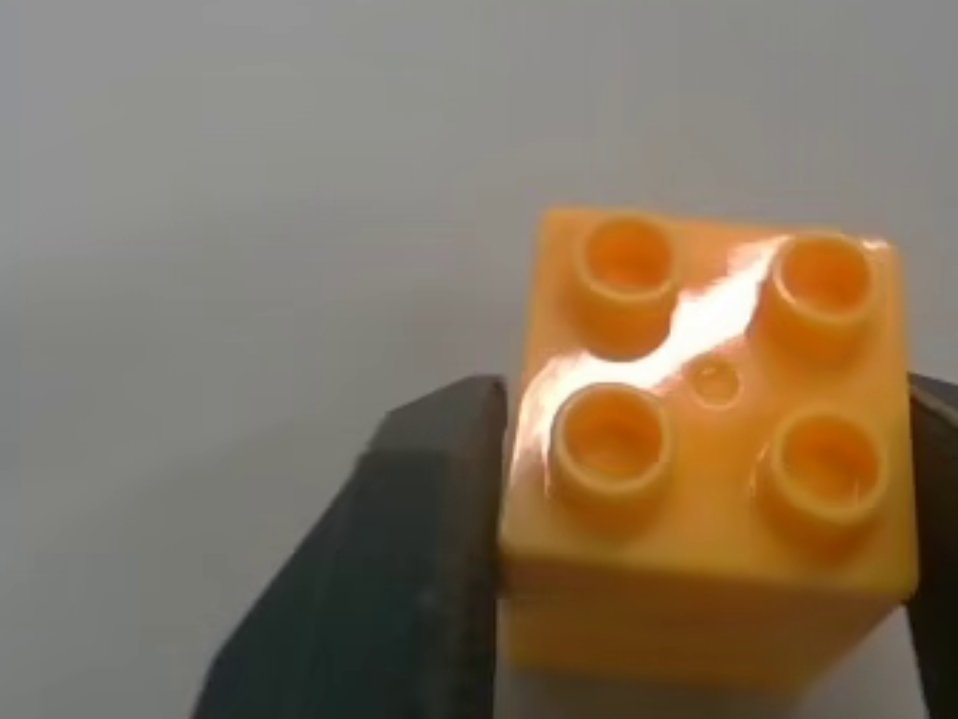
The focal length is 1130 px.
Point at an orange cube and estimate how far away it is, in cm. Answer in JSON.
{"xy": [714, 457], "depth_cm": 8.6}
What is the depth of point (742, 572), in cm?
8.2
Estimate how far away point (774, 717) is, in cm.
9.8
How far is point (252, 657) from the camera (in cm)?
6.5
